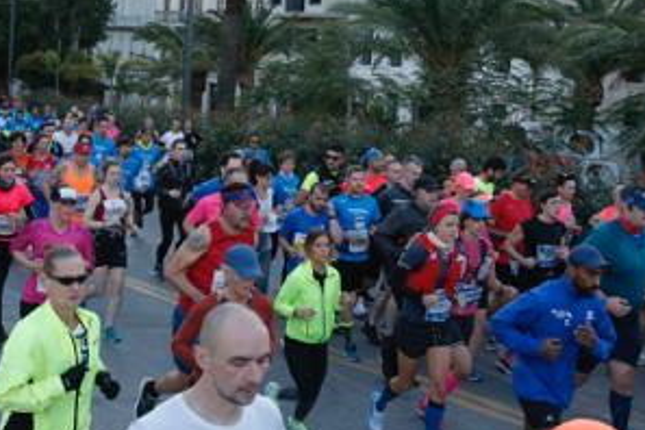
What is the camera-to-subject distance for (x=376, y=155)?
12290mm

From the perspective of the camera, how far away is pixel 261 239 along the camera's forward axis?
1164cm

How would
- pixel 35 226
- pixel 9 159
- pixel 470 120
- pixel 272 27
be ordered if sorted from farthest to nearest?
1. pixel 272 27
2. pixel 470 120
3. pixel 9 159
4. pixel 35 226

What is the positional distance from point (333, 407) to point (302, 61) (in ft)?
77.3

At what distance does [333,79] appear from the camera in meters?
29.6

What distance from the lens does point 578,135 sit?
2310cm

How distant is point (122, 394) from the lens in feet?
27.6

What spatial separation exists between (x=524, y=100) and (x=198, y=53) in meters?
19.8

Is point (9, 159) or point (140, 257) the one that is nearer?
point (9, 159)

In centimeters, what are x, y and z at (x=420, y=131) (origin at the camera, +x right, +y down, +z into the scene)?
(164, -142, 1905)

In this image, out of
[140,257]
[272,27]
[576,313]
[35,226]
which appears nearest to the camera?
[576,313]

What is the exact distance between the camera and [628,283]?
26.6 ft

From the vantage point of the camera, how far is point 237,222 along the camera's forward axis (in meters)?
7.14

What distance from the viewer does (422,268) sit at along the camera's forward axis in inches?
292

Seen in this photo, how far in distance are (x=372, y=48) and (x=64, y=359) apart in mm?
21462

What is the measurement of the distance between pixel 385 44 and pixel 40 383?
846 inches

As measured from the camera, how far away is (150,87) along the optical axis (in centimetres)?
4089

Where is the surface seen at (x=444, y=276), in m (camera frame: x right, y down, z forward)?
(0.79, 0.40, 7.49)

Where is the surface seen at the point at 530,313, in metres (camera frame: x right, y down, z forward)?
(1.14, 0.54, 6.33)

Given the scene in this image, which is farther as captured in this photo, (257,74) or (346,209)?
(257,74)

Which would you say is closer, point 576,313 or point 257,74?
point 576,313

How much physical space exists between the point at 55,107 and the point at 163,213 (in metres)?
30.2

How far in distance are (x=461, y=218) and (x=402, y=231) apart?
29.9 inches
